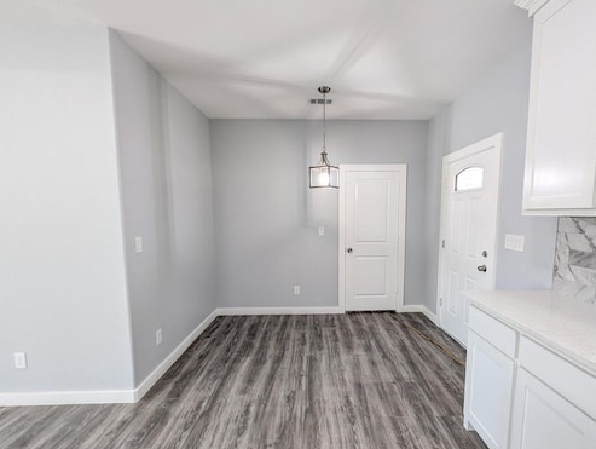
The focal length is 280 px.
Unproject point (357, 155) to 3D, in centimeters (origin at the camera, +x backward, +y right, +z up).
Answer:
(-386, 83, 91)

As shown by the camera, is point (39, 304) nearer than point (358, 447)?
No

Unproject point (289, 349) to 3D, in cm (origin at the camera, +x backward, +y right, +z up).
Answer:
(-296, -7, -134)

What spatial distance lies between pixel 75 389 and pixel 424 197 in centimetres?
410

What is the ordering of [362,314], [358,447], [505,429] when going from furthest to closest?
[362,314], [358,447], [505,429]

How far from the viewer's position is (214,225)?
4.03m

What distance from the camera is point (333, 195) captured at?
391 centimetres

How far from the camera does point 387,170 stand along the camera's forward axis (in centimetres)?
382

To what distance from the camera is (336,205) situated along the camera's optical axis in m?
3.91

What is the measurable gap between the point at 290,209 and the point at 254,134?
110 cm

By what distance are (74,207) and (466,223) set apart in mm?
3366

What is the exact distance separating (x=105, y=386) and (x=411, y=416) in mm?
2281

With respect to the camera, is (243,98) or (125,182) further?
(243,98)

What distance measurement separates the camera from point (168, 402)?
2182 millimetres

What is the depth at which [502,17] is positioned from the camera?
5.94ft

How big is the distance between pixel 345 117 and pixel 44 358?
149 inches

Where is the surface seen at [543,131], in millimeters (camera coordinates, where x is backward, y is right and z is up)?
(-1501, 1373, 514)

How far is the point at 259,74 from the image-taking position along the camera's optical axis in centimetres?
269

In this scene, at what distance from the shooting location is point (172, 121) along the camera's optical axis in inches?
118

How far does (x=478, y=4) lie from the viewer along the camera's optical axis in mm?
1717

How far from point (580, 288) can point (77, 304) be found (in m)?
3.35

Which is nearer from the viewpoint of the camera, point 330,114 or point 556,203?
point 556,203

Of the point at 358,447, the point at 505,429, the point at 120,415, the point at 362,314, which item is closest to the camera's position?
the point at 505,429
